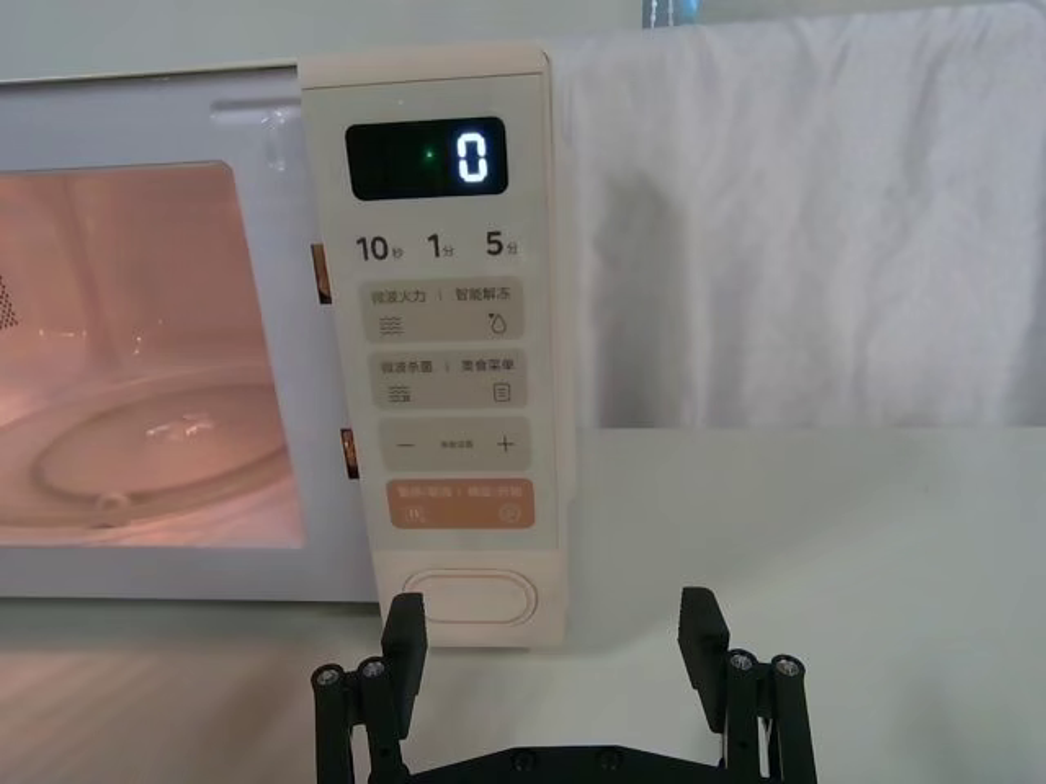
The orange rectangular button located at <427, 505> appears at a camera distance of 10.2 inches.
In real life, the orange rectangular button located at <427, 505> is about 2.3 inches long.
